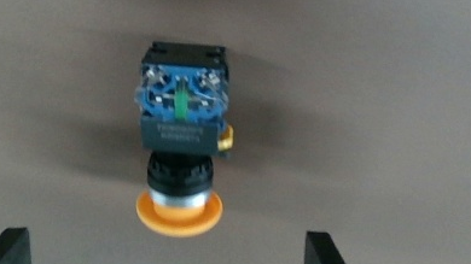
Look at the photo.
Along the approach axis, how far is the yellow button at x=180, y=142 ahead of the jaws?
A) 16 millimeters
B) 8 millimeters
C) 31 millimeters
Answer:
C
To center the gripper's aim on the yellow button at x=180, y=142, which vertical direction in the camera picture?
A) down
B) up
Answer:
B
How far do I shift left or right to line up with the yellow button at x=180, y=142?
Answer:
Right: 2 millimeters
